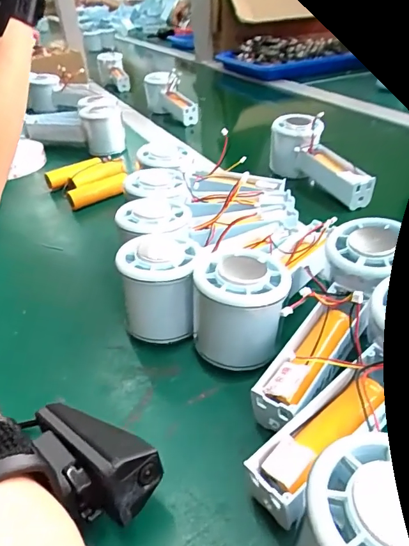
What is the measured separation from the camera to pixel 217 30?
1.334 metres

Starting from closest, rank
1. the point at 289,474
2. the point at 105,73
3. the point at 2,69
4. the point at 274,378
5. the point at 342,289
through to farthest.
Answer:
the point at 289,474 → the point at 274,378 → the point at 342,289 → the point at 2,69 → the point at 105,73

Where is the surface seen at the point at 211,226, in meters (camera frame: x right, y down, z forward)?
(0.006, -0.037, 0.346)

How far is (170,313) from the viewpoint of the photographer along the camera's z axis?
0.929ft

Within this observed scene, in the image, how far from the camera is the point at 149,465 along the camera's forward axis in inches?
7.57

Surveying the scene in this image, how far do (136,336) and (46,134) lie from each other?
467mm

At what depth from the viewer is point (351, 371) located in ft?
0.723

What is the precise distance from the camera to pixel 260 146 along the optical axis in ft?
3.045

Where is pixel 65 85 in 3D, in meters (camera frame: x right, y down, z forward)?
(-0.270, -0.365, 0.843)

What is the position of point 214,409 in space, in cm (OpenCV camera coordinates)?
(0.6, 8.0, 25.4)

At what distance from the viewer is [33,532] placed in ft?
0.465

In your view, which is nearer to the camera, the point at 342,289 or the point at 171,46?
the point at 342,289

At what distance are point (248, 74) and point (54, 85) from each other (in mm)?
430

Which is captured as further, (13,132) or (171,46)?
(171,46)

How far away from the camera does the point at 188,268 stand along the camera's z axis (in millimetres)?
269

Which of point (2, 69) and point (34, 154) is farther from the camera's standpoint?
point (34, 154)

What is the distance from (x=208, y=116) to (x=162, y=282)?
1050 mm

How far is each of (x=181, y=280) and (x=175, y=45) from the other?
1.491 m

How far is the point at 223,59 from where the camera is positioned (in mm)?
1102

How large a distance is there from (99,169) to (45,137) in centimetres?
18.7

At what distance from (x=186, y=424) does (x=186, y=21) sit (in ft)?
5.317

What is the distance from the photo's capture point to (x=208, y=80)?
1.153 meters

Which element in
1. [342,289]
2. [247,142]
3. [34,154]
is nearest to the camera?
[342,289]
